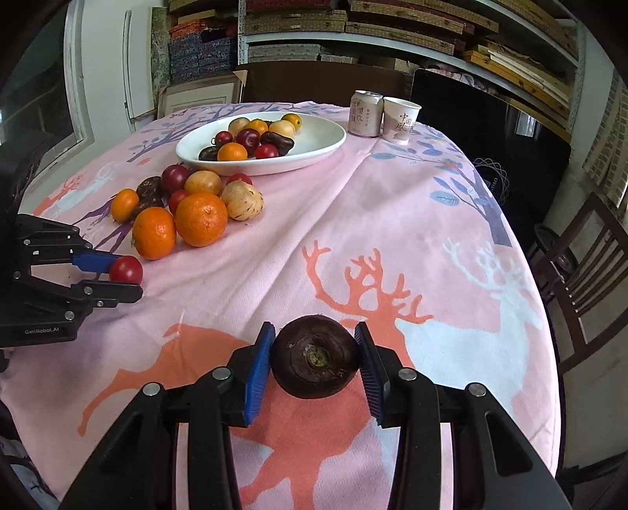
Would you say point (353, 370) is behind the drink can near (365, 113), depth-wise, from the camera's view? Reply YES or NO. NO.
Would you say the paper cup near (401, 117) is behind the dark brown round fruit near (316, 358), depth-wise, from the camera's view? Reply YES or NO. YES.
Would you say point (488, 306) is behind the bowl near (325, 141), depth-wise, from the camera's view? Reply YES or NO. NO.
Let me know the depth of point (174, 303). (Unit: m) Its depth is about 0.155m.
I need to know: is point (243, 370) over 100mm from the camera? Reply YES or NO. NO.
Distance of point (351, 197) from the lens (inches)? It's about 9.8in away.
